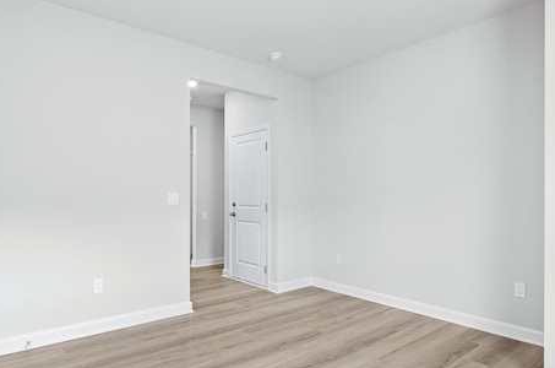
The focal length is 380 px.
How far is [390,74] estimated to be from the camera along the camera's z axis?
4134 millimetres

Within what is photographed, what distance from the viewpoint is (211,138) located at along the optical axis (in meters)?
6.60

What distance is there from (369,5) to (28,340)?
3.78m

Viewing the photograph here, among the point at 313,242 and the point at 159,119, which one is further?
the point at 313,242

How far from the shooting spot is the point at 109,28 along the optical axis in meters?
3.37

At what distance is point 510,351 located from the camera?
9.33 feet

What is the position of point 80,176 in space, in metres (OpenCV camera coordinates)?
(-1.66, -0.06, 3.13)

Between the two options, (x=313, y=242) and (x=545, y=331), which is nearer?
(x=545, y=331)

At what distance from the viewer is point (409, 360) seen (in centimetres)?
269

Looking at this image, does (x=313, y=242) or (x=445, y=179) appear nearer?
(x=445, y=179)

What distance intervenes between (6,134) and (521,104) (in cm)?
407

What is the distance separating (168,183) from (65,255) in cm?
110

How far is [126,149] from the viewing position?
3.40 meters

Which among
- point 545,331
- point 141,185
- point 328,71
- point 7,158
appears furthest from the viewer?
point 328,71

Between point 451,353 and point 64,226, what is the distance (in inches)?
126

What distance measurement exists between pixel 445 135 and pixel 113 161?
309 cm

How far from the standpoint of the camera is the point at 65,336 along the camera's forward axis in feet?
9.78

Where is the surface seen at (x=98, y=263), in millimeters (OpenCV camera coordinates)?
(-1557, 689, 3206)

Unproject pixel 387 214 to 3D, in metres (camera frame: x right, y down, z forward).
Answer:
(1.19, 0.33, 4.11)

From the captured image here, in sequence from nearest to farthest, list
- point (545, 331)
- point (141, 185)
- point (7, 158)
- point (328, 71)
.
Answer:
point (545, 331) < point (7, 158) < point (141, 185) < point (328, 71)

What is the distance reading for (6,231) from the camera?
2774 millimetres

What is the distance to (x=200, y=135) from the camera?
21.2 feet

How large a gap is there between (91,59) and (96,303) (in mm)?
2104
